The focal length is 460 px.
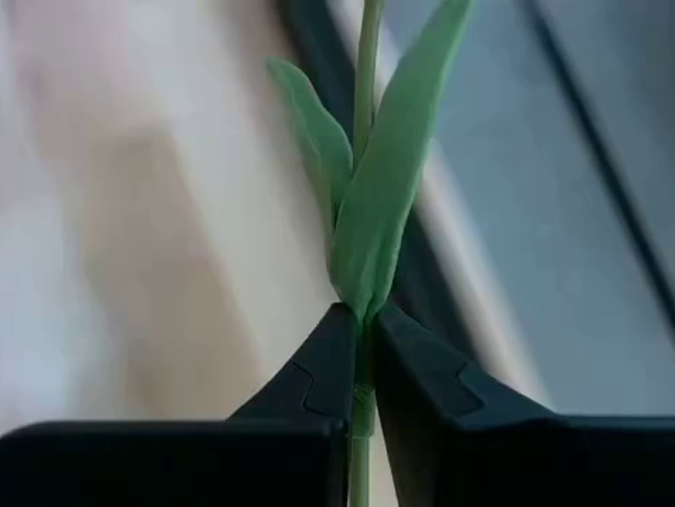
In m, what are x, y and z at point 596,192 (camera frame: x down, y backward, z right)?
(-0.165, -1.239, 0.699)

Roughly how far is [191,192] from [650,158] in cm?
141.6

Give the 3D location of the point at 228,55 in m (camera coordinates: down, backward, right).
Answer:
(-0.075, -0.171, -0.041)

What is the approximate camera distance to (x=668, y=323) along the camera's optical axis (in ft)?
3.993

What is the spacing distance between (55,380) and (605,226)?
4.450 feet

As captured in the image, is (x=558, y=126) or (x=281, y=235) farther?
(x=558, y=126)

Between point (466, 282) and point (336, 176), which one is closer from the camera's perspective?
point (336, 176)

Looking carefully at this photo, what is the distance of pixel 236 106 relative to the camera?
168mm

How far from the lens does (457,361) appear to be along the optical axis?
76 mm

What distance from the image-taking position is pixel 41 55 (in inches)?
6.06

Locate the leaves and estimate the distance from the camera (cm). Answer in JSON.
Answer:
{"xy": [371, 183], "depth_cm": 10.7}

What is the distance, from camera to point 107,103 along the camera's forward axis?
156 mm

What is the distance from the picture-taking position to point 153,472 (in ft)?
0.112

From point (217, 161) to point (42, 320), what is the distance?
75 millimetres

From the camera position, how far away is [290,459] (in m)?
0.034

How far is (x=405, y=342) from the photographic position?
0.083 meters

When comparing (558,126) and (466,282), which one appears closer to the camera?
(466,282)

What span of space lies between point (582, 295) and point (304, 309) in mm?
1202
